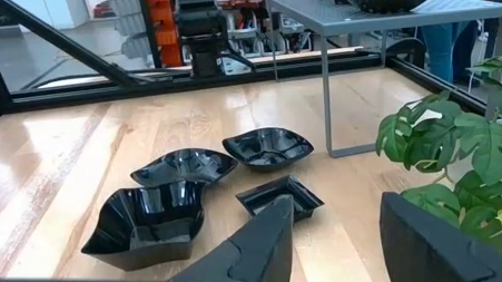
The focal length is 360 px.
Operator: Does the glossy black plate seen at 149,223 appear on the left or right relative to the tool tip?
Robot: left
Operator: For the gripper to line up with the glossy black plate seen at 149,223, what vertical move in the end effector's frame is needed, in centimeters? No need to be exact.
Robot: 13 cm down
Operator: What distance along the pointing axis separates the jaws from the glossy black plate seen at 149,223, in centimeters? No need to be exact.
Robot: 19 cm
